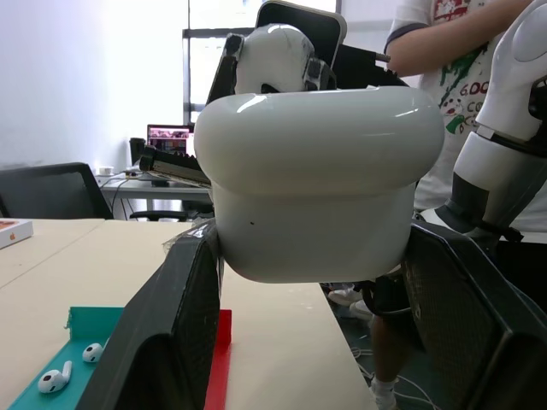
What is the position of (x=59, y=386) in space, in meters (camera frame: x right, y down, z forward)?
(-0.160, 0.136, 0.256)

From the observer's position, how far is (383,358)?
0.908 metres

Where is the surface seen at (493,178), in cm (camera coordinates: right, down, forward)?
(17.6, -2.3, 26.3)

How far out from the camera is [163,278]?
68 mm

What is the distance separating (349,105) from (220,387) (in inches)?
10.48

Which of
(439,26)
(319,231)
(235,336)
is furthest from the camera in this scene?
(439,26)

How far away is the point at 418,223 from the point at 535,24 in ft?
0.763

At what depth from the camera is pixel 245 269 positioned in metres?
0.091

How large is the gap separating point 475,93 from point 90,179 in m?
1.276

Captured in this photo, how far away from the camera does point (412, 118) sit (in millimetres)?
68

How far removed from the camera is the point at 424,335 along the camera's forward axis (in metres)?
0.081

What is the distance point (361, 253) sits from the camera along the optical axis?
86 mm

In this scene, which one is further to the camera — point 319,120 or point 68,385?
point 68,385

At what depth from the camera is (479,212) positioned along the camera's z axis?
279mm

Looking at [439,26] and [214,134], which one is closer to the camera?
[214,134]

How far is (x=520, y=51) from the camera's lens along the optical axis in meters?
0.234

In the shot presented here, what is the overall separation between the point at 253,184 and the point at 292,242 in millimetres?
20

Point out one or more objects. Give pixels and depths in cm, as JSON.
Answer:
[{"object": "white case", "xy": [315, 178], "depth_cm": 7.2}]
